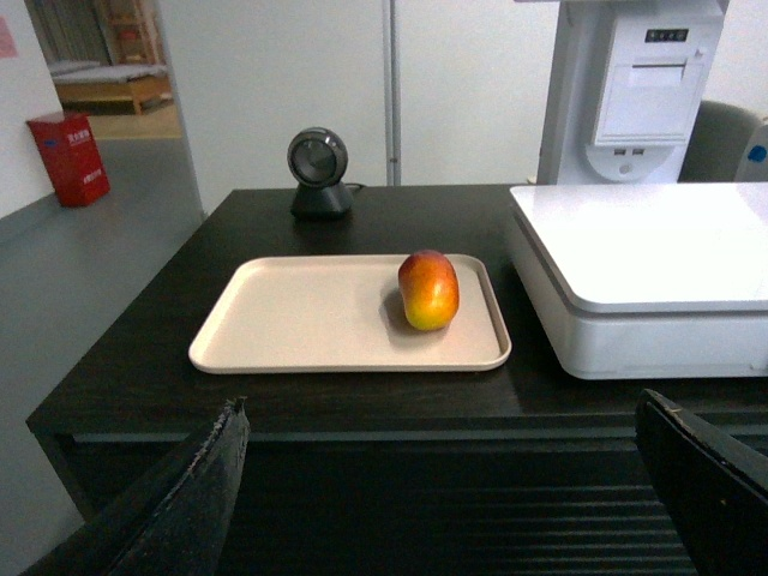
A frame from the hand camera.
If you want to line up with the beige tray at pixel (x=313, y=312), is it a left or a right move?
left
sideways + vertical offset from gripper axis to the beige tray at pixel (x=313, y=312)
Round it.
left by 10 centimetres, down by 21 centimetres
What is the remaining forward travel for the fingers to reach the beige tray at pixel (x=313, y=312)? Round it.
37 centimetres
